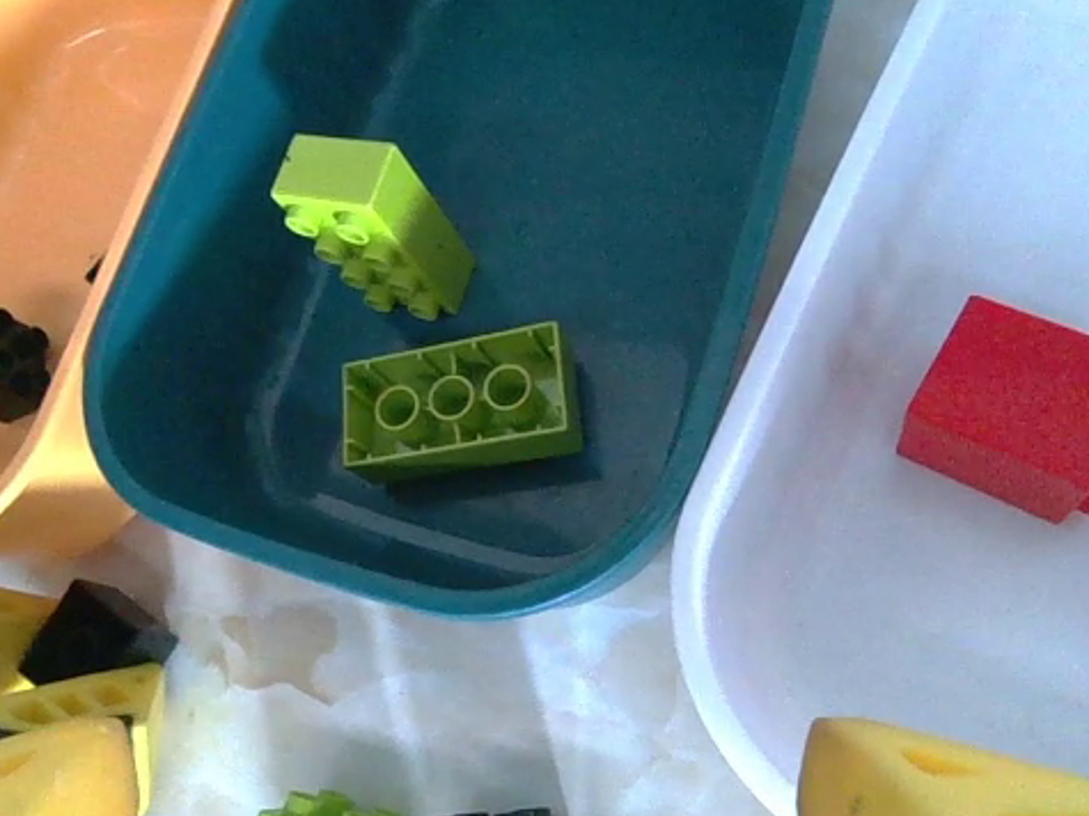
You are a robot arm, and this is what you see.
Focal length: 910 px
What does the larger lime lego @ (x=480, y=402) measure across? [cm] About 3.5 centimeters across.
What does the lime green lego @ (x=354, y=195) measure across? [cm] About 3.4 centimeters across.
In the real world, how long is the larger lime lego @ (x=480, y=402)? [cm] Probably 6.5 centimeters.
Distance of the lime green lego @ (x=354, y=195) from the lens? [cm] The depth is 22.8 centimeters.
Determine the length of the lime green lego @ (x=354, y=195). [cm] I'd say 6.9 centimeters.
Estimate the distance from the camera to the translucent white tray. [cm] The camera is 23.7 centimeters from the translucent white tray.
